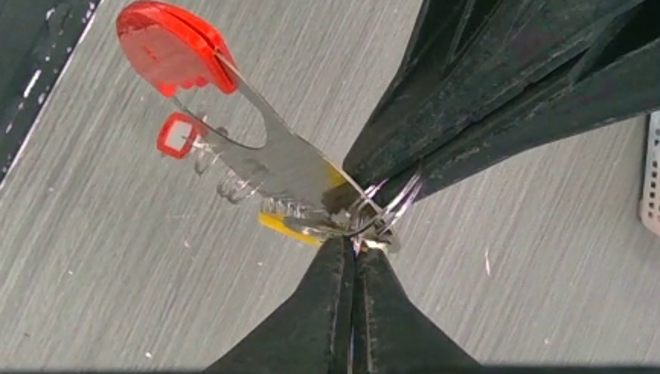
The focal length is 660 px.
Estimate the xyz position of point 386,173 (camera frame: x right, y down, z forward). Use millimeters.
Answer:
(13, -3, 149)

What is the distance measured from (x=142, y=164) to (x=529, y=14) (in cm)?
34.7

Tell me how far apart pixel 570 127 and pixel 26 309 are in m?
0.371

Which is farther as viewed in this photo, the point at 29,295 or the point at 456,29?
the point at 29,295

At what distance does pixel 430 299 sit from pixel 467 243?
0.058m

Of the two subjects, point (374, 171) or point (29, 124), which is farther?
point (29, 124)

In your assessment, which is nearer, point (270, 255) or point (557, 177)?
point (270, 255)

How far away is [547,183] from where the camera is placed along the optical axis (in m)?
0.596

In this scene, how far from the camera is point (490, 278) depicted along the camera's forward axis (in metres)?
0.584

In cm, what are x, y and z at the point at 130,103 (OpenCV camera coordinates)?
(-12.2, -5.2, 41.1)

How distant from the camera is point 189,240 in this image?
446 millimetres

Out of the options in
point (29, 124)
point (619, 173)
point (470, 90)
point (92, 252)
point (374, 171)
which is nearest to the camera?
point (470, 90)

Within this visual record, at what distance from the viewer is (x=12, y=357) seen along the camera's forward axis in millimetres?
407

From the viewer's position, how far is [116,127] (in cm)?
41.0

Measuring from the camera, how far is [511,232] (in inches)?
23.09

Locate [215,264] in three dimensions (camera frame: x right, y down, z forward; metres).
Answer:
(-0.077, 0.053, 0.457)

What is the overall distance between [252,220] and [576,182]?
327 mm

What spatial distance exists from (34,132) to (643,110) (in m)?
0.356

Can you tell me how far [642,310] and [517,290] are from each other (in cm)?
19.8

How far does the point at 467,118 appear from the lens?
13.1 cm

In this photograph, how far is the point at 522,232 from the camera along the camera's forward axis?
1.942 ft

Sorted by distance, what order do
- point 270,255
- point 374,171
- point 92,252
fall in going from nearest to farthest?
point 374,171 < point 92,252 < point 270,255

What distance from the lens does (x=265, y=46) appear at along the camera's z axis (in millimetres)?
445
